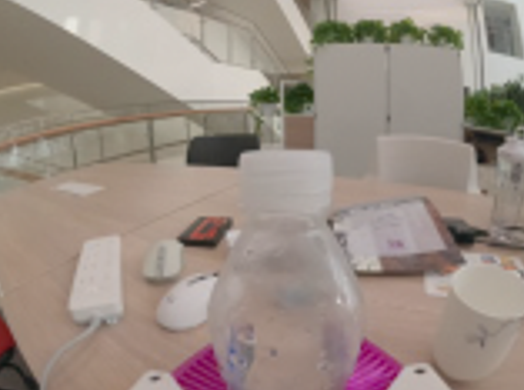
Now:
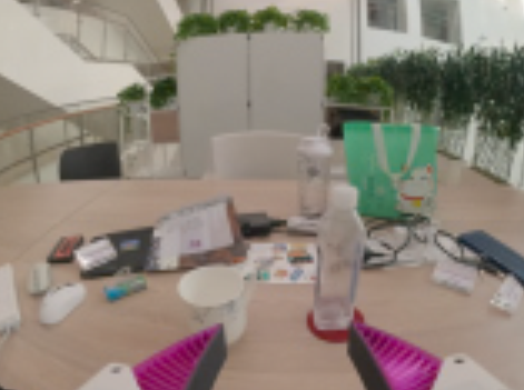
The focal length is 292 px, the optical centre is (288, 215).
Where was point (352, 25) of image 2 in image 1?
[472, 47]
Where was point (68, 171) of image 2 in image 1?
[197, 158]
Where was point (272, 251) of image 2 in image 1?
[482, 262]
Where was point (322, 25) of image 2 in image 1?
[455, 41]
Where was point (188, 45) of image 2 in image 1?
[325, 51]
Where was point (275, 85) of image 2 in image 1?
[415, 100]
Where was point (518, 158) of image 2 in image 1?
out of view
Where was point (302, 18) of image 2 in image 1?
[436, 33]
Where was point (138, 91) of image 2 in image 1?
[271, 94]
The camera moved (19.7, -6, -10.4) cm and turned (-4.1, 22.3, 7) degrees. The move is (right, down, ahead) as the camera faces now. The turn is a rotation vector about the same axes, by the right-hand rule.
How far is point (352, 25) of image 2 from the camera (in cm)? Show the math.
In image 1: (472, 47)
Lens distortion: too large to triangulate
Estimated depth: about 604.6 cm
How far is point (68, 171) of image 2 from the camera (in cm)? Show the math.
In image 1: (197, 158)
Lens distortion: too large to triangulate
Estimated depth: about 137.7 cm
